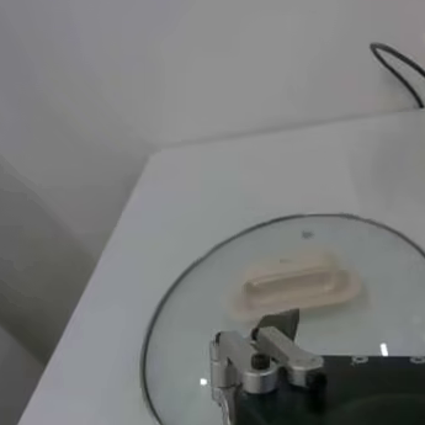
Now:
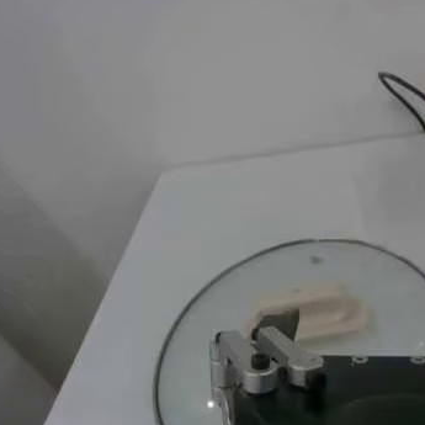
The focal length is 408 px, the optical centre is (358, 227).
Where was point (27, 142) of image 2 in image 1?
[9, 121]
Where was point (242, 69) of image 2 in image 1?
[229, 42]
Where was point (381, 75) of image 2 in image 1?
[373, 46]
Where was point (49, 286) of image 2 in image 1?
[41, 270]
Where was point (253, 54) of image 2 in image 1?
[240, 26]
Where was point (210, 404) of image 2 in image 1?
[202, 382]
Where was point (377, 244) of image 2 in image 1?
[370, 218]
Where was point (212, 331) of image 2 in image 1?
[201, 307]
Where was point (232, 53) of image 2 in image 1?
[218, 25]
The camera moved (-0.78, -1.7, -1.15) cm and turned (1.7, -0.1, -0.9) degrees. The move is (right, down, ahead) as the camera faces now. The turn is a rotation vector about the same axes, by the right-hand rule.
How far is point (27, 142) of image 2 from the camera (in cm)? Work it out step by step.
Same point in image 1: (9, 121)
Lens distortion: too large to triangulate
Depth by eye ≈ 59.5 cm
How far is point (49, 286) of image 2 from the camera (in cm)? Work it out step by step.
Same point in image 1: (41, 270)
Lens distortion: too large to triangulate
Depth by eye ≈ 74.2 cm
